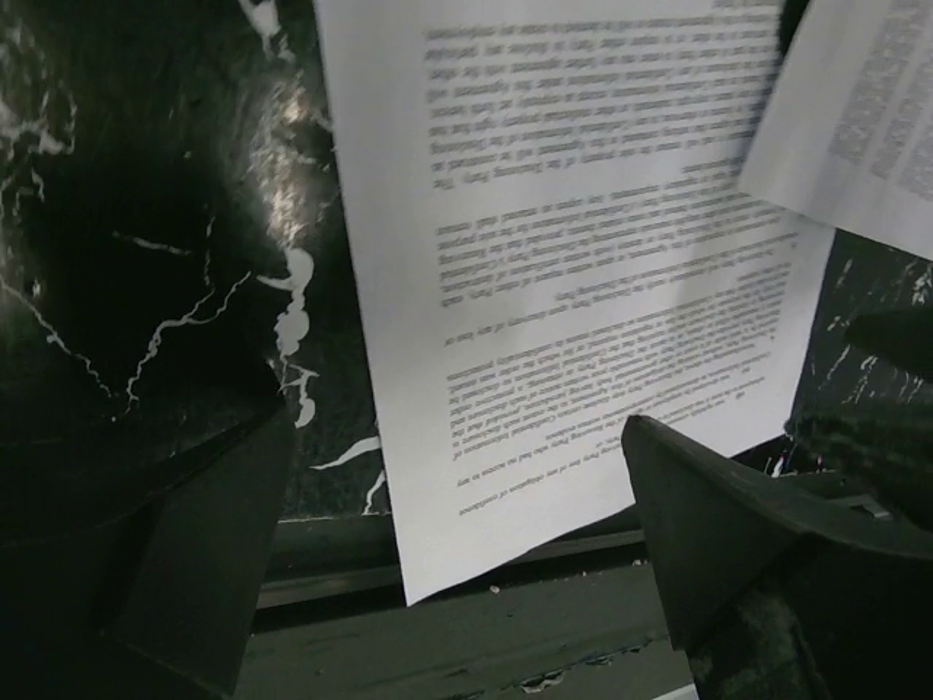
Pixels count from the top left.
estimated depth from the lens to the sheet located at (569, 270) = 182 millimeters
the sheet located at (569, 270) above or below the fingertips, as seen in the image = above
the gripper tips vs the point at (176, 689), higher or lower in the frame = higher
